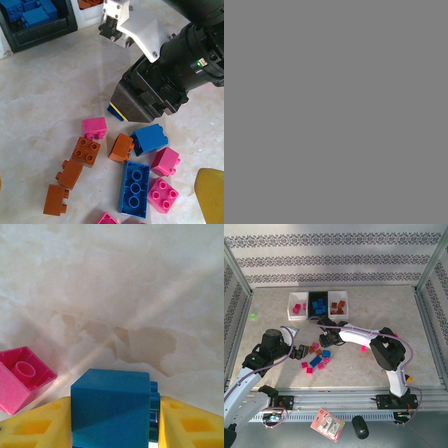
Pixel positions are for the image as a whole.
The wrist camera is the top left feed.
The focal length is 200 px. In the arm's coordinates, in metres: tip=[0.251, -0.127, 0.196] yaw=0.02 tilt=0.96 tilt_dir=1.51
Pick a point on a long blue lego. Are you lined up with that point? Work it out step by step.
Long blue lego: at (134, 187)
Where the gripper would land, going straight down: (79, 200)
Error right in the image: about 0.069 m
Error up in the image: about 0.015 m
Image right, in the arm's axes = (cos(yaw), sin(yaw)) = (cos(0.02), sin(0.02)) = (1.000, 0.020)
Image up, in the arm's axes = (-sin(yaw), cos(yaw)) = (-0.020, 1.000)
Move = error right * image right + error up * image up = 0.069 * (1.000, 0.020) + 0.015 * (-0.020, 1.000) = (0.069, 0.016) m
Target = tip + move = (0.251, -0.127) + (0.069, 0.016) = (0.320, -0.111) m
Length of the move = sqrt(0.069^2 + 0.016^2) = 0.071 m
Lined up (within 0.02 m)? 0.071 >= 0.02, so no
